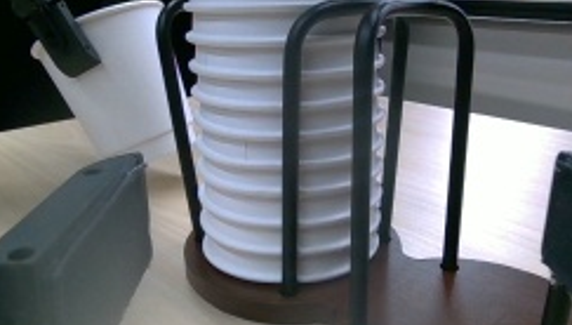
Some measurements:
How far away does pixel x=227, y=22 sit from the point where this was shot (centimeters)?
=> The camera is 19.0 centimeters from pixel x=227, y=22.
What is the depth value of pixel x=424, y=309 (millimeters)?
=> Close to 201 millimeters.
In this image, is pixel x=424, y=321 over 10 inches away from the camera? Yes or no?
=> no
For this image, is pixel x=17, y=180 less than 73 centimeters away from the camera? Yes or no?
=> yes
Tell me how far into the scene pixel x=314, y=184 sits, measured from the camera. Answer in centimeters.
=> Roughly 20.5 centimeters.
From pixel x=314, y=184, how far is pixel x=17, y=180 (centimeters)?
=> Estimated: 26.8 centimeters.
